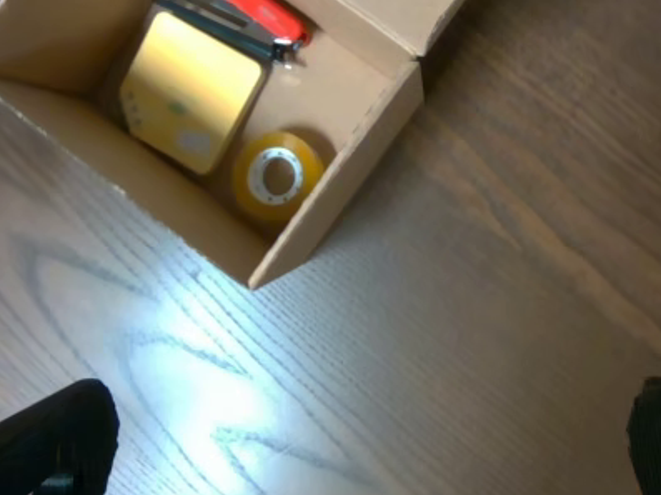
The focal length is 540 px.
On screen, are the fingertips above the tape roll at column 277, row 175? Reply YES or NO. NO.
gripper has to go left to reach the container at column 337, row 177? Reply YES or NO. YES
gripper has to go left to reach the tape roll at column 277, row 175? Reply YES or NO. YES
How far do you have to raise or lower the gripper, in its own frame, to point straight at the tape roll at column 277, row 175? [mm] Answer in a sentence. In the gripper's own frame, the vertical correction needed to align with the tape roll at column 277, row 175 is 43 millimetres down.
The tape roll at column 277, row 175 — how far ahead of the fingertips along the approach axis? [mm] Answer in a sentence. Moving straight along its axis, the tool tip reaches the level of the tape roll at column 277, row 175 after 253 millimetres.
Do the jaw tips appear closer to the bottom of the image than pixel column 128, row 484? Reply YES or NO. NO.
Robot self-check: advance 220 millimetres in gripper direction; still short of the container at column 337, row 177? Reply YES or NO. NO
